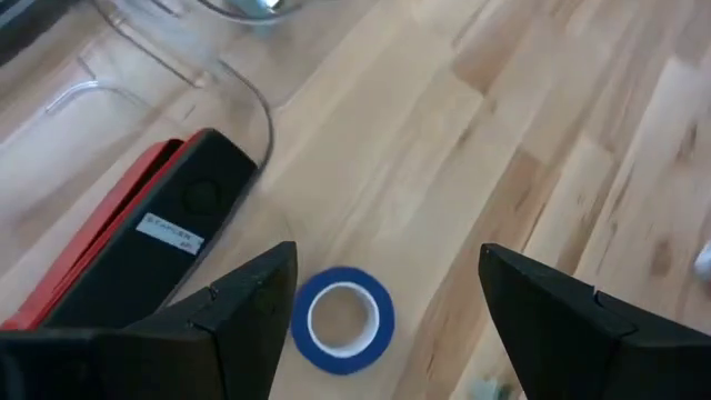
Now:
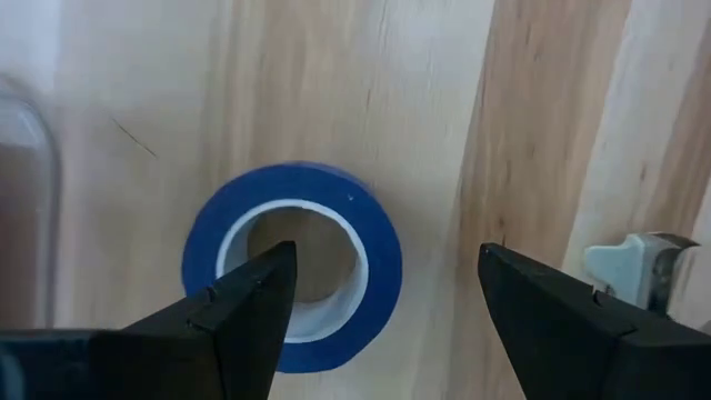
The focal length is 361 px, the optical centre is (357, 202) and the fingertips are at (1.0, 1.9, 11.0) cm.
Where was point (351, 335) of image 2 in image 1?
[363, 357]
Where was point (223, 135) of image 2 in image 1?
[328, 246]
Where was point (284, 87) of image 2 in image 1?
[364, 238]
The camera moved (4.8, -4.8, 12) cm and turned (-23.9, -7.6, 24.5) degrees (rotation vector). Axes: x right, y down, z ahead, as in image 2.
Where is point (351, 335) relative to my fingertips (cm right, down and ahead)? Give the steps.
Same point in image 1: (363, 357)
Lens distortion: small
Corrected for the turn = (363, 357) rotated by (23.9, 7.6, -24.5) degrees = (438, 178)
Parallax in y = 178 − 335 = -157 px
Pixels from centre = 178 − 202 = -24 px
Depth = (focal length × move down − pixels from centre × move ahead) / parallax = (361 × (-4.8) − (-24) × 12) / (-157) = (-1732.8 − (-288)) / (-157) = -1444.8 / (-157) = 9.2 cm
Right of the camera = (x − centre x) × depth / focal length = (351 − 357) × 9.2 / 361 = -0.2 cm
Down from the camera = (y − centre y) × depth / focal length = (335 − 202) × 9.2 / 361 = 3.4 cm
From the fingertips = (right, down, depth) − fingertips = (-0.2, 3.4, 9.2) − (1.0, 1.9, 11.0) = (-1.2, 1.5, -1.8) cm
Would closing now pinch that exact spot? yes
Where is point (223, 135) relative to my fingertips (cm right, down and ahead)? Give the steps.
Same point in image 1: (328, 246)
Lens distortion: small
Corrected for the turn = (328, 246) rotated by (23.9, 7.6, -24.5) degrees = (364, 95)
Parallax in x = 364 − 223 = 141 px
Pixels from centre = 364 − 357 = 7 px
Depth = (focal length × move right − pixels from centre × move ahead) / parallax = (361 × 4.8 − 7 × 12) / 141 = (1732.8 − 84) / 141 = 1648.8 / 141 = 11.7 cm
Right of the camera = (x − centre x) × depth / focal length = (223 − 357) × 11.7 / 361 = -4.3 cm
Down from the camera = (y − centre y) × depth / focal length = (135 − 202) × 11.7 / 361 = -2.2 cm
From the fingertips = (right, down, depth) − fingertips = (-4.3, -2.2, 11.7) − (1.0, 1.9, 11.0) = (-5.3, -4.1, 0.7) cm
Would closing now pinch that exact spot? no
